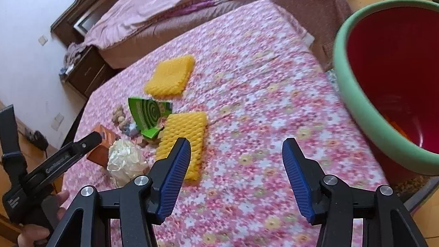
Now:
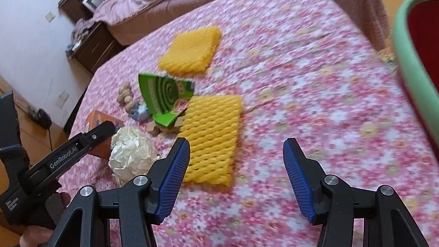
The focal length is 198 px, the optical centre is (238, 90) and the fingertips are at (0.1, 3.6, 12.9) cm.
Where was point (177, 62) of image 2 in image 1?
[159, 87]
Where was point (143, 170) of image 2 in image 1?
[135, 172]
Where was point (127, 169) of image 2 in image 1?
[121, 170]
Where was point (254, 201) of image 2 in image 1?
[214, 190]
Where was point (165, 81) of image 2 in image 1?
[150, 103]
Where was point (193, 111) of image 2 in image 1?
[170, 125]
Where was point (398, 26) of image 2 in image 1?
[337, 42]
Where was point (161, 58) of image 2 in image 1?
[147, 83]
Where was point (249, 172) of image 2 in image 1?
[211, 169]
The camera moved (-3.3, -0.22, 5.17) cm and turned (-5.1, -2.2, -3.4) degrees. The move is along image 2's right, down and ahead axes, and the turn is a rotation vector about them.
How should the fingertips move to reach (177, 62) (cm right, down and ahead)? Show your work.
Match in image 1: (159, 87)
Lens distortion: small
Corrected for the turn = (159, 87) rotated by (5.1, 2.2, 3.4) degrees = (168, 65)
Disparity in x = 168 - 177 = -9 px, too small to triangulate
Depth ≈ 24.7 cm
Right of the camera ≈ -7.8 cm
Down from the camera ≈ -3.6 cm
From the fingertips = (right, down, depth) - fingertips = (-7.8, -3.6, 24.7) - (0.1, 3.6, 12.9) = (-7.9, -7.2, 11.8) cm
Would closing now pinch that exact spot? no
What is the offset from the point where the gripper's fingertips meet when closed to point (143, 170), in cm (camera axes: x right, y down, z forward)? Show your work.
Match in image 1: (135, 172)
Lens distortion: too large to triangulate
Depth ≈ 14.9 cm
Right of the camera ≈ -8.3 cm
Down from the camera ≈ 7.0 cm
From the fingertips = (right, down, depth) - fingertips = (-8.3, 7.0, 14.9) - (0.1, 3.6, 12.9) = (-8.4, 3.4, 2.0) cm
Would closing now pinch that exact spot? no
